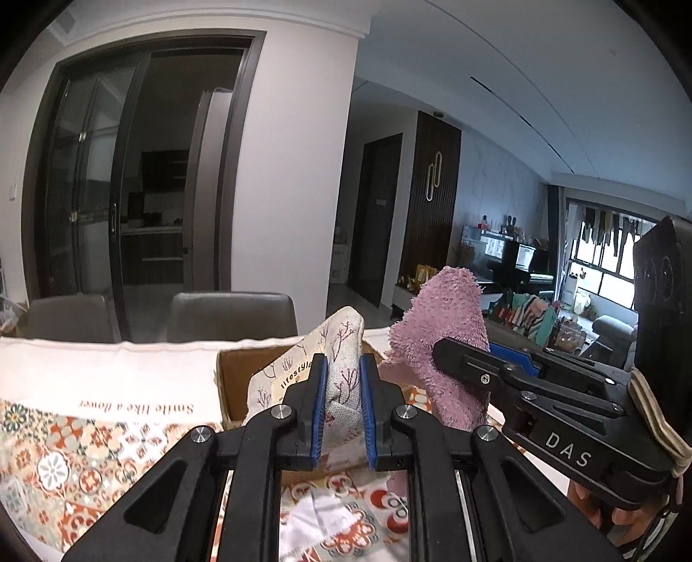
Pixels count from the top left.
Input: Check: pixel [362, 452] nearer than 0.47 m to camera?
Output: yes
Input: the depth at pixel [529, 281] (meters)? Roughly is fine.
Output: 3.0
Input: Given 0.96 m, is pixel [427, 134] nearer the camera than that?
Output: no
